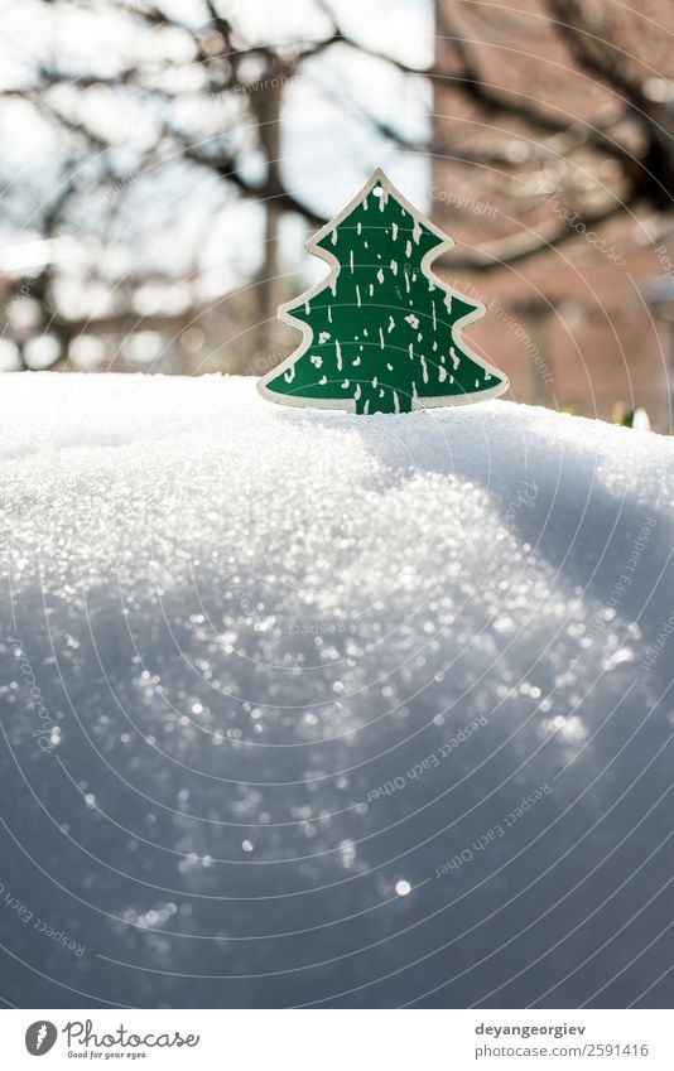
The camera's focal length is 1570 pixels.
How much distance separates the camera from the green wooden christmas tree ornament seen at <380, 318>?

About 540 mm.

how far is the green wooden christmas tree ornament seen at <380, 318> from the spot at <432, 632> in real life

About 166 mm.

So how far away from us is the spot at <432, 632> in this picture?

About 407 mm.

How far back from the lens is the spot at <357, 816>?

About 388 mm.

